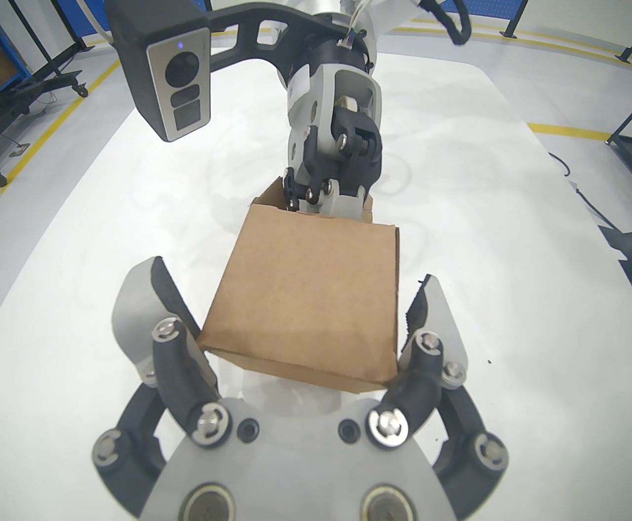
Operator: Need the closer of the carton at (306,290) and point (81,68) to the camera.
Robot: the carton at (306,290)
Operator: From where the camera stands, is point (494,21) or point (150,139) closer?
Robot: point (150,139)
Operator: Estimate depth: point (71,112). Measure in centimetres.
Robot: 158.2 cm
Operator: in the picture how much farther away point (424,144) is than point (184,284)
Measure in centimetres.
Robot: 10.2 cm
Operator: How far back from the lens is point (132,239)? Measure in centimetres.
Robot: 21.8 cm
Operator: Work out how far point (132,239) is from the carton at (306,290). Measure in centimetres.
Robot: 20.3 cm
